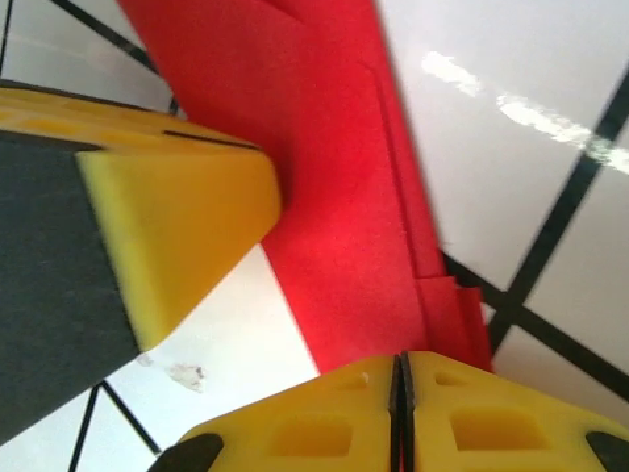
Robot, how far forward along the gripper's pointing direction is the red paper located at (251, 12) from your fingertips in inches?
~2.0 inches
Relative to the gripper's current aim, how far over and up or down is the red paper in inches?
1.3 inches to the left / 2.2 inches up
